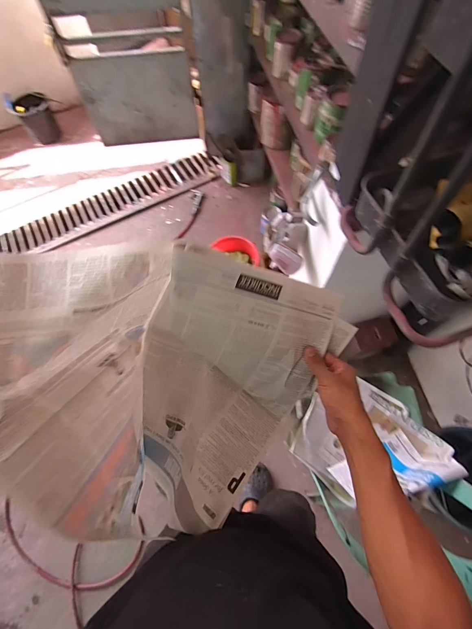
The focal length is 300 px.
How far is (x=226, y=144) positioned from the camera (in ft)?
5.871

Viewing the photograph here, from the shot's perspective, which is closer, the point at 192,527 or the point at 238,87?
the point at 192,527

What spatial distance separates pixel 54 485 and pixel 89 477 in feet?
0.172

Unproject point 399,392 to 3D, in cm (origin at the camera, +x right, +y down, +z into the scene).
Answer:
(53.9, 25.5, 100.2)

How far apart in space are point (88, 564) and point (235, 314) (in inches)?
55.43

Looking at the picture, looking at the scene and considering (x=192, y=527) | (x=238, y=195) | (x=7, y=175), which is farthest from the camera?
(x=7, y=175)

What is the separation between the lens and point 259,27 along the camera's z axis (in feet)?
4.247

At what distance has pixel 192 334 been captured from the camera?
475 mm

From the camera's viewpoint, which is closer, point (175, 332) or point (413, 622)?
point (413, 622)

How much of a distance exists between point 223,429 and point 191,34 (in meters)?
1.728

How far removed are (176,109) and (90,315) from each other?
5.364 feet

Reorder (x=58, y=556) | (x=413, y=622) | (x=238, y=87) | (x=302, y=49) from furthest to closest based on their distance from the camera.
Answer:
(x=238, y=87) > (x=58, y=556) > (x=302, y=49) > (x=413, y=622)

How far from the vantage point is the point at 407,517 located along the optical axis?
36.3cm

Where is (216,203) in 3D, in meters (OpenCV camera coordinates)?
(-0.122, -0.700, 1.913)

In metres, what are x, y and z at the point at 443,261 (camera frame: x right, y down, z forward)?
(0.383, -0.097, 0.561)

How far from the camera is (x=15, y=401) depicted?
38.2cm

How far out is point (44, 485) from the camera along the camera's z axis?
0.352 meters

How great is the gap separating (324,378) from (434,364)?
117.1 cm

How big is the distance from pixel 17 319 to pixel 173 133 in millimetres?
1692

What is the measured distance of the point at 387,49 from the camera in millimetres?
434

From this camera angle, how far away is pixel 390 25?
0.421 metres

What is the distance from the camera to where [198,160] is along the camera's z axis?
6.866 feet

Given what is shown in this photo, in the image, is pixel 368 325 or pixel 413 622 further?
pixel 368 325
